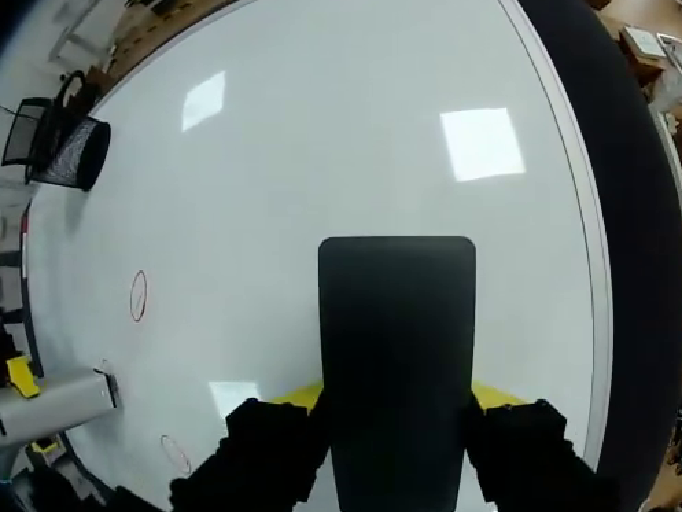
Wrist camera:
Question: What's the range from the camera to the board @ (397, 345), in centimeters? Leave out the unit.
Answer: 9.2

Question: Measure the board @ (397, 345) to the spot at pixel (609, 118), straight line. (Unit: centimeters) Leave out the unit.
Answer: 20.9

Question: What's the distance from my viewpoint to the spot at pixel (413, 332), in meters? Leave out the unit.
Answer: 0.091

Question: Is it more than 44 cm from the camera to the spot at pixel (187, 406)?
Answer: No

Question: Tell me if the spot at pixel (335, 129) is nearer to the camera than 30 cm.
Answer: Yes

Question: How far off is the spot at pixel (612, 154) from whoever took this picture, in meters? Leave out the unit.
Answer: 0.117

